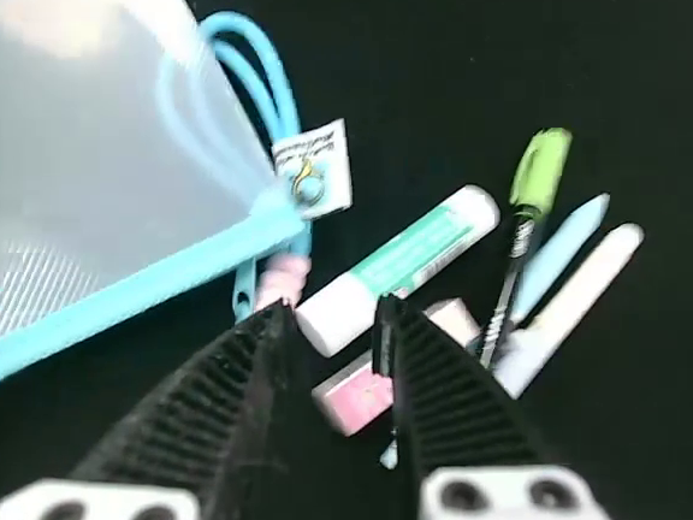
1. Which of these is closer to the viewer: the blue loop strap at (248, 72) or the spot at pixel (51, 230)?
the spot at pixel (51, 230)
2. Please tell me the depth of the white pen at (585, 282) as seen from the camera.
225 mm
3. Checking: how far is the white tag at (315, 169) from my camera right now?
184 mm
